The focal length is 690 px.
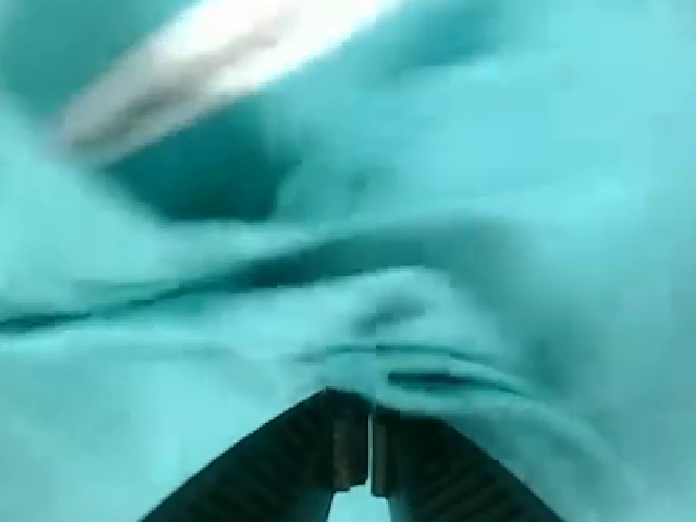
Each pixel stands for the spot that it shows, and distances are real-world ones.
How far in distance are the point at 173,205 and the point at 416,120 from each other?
41mm

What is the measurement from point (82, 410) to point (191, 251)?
0.155 feet

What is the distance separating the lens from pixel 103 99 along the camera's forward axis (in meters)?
0.106

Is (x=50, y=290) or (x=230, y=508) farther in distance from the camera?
(x=50, y=290)

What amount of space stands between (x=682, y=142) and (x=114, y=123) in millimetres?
82

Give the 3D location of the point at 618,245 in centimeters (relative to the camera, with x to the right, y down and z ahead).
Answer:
(4.1, -0.2, 10.3)

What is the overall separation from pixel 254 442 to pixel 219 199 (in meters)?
0.038

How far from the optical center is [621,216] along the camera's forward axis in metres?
0.101

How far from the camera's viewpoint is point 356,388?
0.124 metres

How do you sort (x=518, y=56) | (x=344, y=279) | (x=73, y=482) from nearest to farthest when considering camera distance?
(x=518, y=56) < (x=344, y=279) < (x=73, y=482)

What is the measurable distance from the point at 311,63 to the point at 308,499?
0.062 metres

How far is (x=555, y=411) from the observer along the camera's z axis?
4.77 inches

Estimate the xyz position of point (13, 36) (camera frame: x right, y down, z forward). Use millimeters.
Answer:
(-46, -31, 104)

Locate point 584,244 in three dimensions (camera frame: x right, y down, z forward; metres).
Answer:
(0.036, -0.003, 0.104)

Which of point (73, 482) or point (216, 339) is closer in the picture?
point (216, 339)

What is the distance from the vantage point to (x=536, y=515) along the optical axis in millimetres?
92

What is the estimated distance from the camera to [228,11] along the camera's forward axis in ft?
0.318

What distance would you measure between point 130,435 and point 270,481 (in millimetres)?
50

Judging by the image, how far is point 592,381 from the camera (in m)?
0.117

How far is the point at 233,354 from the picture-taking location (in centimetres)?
12.8

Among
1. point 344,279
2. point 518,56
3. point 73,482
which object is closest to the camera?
point 518,56

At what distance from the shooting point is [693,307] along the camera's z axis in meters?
0.107
